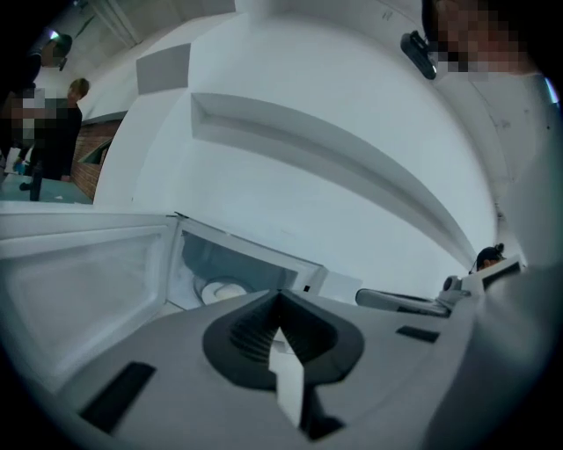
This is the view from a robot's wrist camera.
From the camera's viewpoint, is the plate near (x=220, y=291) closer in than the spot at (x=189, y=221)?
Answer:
no
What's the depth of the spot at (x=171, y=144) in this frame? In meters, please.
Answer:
approx. 0.427 meters
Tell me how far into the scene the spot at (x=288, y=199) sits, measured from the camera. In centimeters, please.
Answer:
approx. 55.9 centimeters
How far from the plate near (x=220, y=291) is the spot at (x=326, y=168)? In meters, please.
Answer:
approx. 0.631 meters
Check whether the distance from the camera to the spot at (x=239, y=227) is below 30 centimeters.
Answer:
no
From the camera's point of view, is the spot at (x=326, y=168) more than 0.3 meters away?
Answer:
yes
